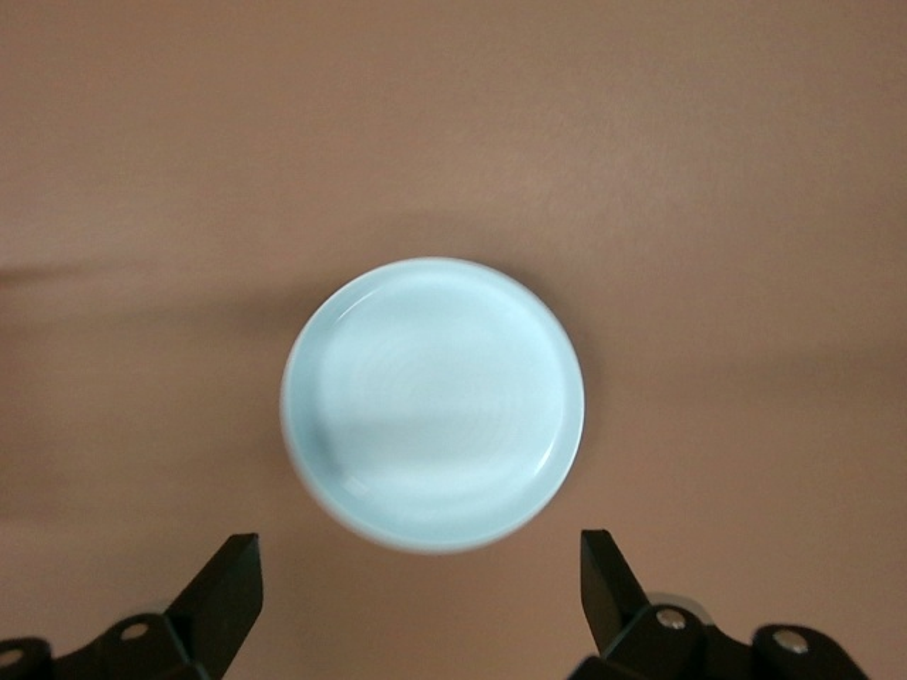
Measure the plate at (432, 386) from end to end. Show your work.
Actual span: about 18.8 cm
Endpoints: (281, 405), (583, 405)
Span in the image = 583 - 281 = 302 px
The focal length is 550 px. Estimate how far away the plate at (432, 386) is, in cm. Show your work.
Distance from the camera = focal length * actual span / span in the image = 550 * 18.8 / 302 = 34.2 cm
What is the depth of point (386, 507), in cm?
36.0
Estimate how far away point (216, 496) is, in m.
0.371
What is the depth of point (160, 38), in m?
0.319
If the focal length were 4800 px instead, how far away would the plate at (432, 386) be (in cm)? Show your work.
Distance from the camera = focal length * actual span / span in the image = 4800 * 18.8 / 302 = 298.8 cm
